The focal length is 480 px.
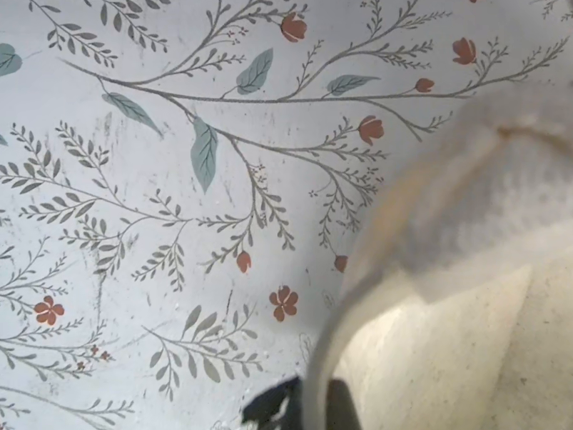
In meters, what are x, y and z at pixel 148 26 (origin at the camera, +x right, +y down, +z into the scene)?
(-0.082, -0.105, 0.279)

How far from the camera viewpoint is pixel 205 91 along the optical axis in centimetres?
27.9

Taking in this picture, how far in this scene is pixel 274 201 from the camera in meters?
0.280

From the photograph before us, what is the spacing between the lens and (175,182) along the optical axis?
0.919 ft

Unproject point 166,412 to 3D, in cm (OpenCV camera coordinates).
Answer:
(-6.3, 9.6, 28.2)

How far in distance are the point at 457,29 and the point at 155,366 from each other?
25.2 cm

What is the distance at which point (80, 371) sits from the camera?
28.2cm

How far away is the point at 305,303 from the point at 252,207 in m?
0.058

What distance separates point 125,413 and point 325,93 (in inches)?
7.76

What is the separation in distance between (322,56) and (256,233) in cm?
10.5

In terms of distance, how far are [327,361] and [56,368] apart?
23.9 centimetres

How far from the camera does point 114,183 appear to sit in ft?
0.921

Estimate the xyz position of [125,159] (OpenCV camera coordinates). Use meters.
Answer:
(-0.091, -0.031, 0.280)

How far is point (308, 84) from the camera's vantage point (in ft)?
0.915

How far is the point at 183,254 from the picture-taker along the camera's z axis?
28.1 centimetres

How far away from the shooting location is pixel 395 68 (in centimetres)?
27.8

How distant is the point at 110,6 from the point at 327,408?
0.870ft

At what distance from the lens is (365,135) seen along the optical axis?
10.98 inches
